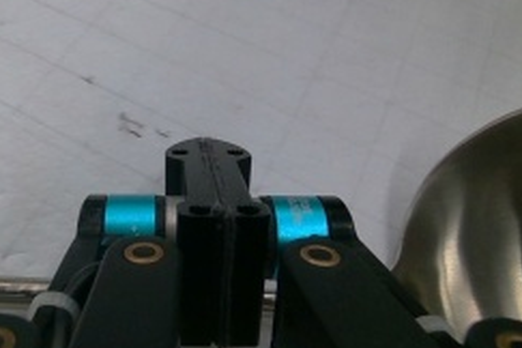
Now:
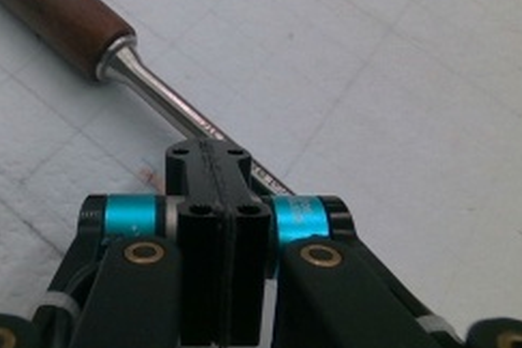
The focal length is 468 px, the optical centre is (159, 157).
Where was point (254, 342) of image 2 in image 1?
on the gripper
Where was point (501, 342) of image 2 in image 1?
on the gripper
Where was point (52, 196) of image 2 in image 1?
moved
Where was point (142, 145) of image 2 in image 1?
moved
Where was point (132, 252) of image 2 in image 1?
on the gripper
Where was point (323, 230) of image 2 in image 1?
on the gripper
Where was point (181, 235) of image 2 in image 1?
on the gripper
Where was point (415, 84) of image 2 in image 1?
out of view
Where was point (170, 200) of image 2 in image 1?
on the gripper
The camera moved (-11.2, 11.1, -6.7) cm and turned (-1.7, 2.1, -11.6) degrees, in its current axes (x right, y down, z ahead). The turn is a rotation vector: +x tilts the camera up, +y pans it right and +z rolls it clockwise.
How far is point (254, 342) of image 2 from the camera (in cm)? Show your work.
Same point in image 1: it moves with the camera, so can't triangulate
Estimated depth ≈ 7.8 cm
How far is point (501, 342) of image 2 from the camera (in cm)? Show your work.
Same point in image 1: it moves with the camera, so can't triangulate
Estimated depth ≈ 5.4 cm
